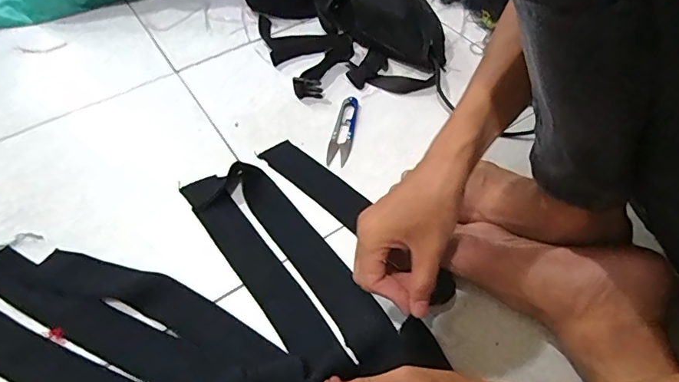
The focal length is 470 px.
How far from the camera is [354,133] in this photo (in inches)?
23.96

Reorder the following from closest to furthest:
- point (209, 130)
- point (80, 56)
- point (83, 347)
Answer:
point (83, 347), point (209, 130), point (80, 56)

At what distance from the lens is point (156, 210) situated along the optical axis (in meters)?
0.57

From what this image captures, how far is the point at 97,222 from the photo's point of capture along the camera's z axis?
572 millimetres

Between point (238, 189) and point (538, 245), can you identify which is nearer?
point (538, 245)

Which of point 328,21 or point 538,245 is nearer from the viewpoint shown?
point 538,245

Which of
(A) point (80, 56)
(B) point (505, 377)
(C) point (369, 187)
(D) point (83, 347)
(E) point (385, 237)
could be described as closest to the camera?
(E) point (385, 237)

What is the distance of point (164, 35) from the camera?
31.94 inches

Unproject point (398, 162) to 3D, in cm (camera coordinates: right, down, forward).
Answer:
(7.4, -3.6, 56.9)

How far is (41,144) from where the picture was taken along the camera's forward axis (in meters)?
0.68

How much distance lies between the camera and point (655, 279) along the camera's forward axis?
36.4 centimetres

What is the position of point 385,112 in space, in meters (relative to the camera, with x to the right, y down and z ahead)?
(0.064, -0.107, 0.628)

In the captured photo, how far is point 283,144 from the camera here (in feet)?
2.03

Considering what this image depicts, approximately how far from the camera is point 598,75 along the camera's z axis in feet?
0.84

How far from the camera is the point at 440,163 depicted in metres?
0.37

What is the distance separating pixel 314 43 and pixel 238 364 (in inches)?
19.72

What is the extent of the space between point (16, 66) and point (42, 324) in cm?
50.7

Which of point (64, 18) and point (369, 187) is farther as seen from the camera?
point (64, 18)

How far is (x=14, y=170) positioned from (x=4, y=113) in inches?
5.04

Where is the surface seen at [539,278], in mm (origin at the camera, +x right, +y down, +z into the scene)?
(172, 74, 387)

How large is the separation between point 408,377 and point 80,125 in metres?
0.58

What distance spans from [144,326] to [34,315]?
111mm

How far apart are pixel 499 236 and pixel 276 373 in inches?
9.27
